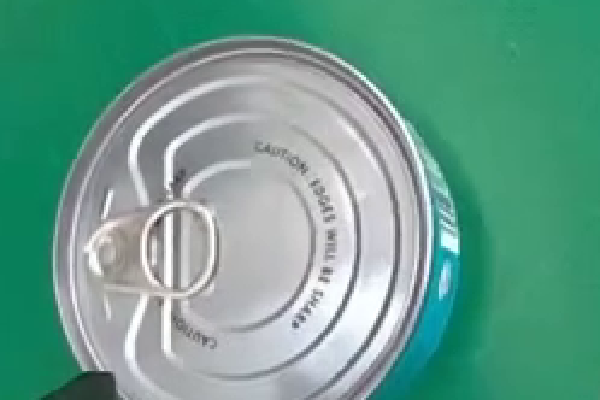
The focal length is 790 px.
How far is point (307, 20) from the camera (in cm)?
19.7
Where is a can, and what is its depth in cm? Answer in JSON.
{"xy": [256, 237], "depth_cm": 16.5}
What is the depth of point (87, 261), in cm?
17.9
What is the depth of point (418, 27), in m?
0.185
